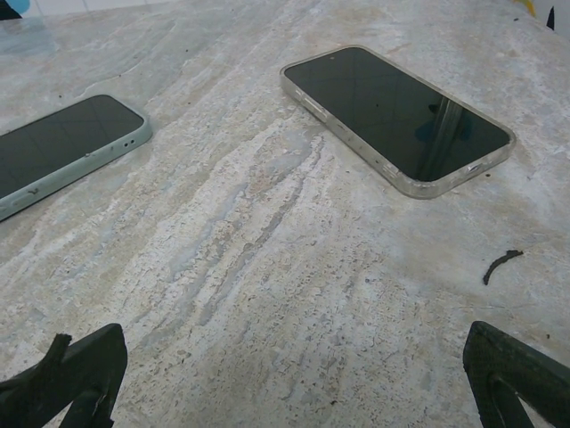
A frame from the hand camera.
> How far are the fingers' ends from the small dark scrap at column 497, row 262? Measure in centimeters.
10.3 centimeters.
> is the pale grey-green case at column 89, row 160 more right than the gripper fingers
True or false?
False.
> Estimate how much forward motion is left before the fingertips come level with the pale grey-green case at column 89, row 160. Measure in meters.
Roughly 0.128 meters.
